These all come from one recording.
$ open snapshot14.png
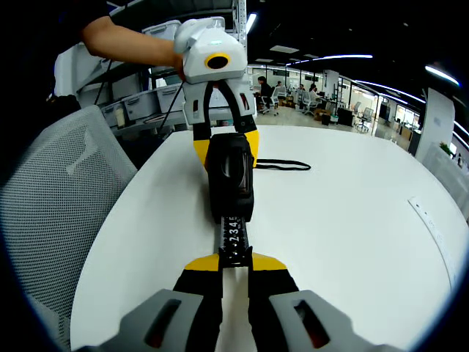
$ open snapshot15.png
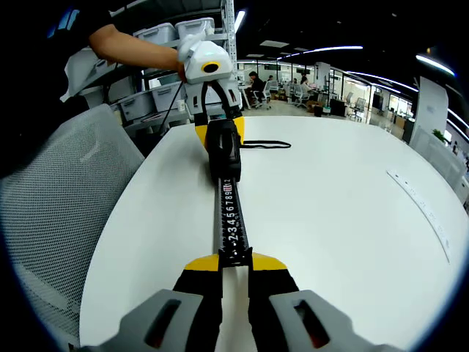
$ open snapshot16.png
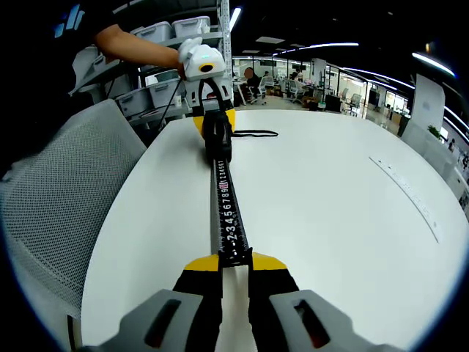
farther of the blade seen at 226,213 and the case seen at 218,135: the case
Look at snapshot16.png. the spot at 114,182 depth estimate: 0.26 metres
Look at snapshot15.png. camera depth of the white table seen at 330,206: 0.18 metres
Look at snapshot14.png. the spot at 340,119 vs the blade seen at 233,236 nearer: the blade seen at 233,236
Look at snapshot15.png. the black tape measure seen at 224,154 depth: 0.20 metres
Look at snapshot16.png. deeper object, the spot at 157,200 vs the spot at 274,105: the spot at 274,105
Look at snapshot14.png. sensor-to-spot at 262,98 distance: 3.79 metres
